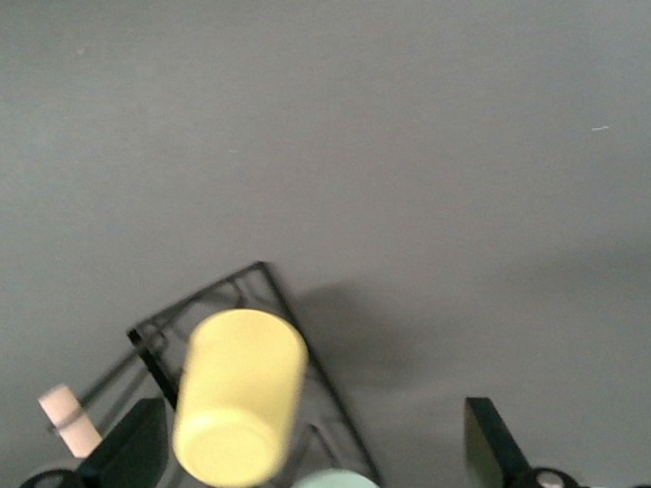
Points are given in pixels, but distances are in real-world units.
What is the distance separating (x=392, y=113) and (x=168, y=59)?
17.1 cm

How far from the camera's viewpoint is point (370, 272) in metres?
0.399

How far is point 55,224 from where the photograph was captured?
0.419m

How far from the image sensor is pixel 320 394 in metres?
0.429

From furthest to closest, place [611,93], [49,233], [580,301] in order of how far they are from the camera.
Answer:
[49,233]
[580,301]
[611,93]

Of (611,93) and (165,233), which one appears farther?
(165,233)

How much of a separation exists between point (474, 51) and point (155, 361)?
355mm

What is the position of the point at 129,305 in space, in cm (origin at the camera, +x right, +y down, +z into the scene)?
(-16.5, 5.2, 42.9)

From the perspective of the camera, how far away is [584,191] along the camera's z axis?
1.197ft

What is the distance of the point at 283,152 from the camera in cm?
38.4

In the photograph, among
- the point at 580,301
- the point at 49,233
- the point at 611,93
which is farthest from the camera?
the point at 49,233

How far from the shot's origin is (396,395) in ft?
1.385

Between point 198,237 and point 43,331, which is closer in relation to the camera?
point 198,237

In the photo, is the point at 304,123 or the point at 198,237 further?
the point at 198,237

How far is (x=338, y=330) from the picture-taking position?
0.414 meters

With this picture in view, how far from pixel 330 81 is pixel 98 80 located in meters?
0.177

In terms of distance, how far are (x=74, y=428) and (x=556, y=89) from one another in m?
0.365

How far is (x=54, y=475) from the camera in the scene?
0.112m

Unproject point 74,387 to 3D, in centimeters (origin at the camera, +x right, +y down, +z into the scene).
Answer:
(-22.3, 12.8, 45.4)

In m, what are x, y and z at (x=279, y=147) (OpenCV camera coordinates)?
(-0.034, -0.073, 0.383)

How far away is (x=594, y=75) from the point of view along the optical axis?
1.131ft

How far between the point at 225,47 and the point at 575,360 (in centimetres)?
36.1

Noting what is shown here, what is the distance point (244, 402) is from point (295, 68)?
0.765 ft
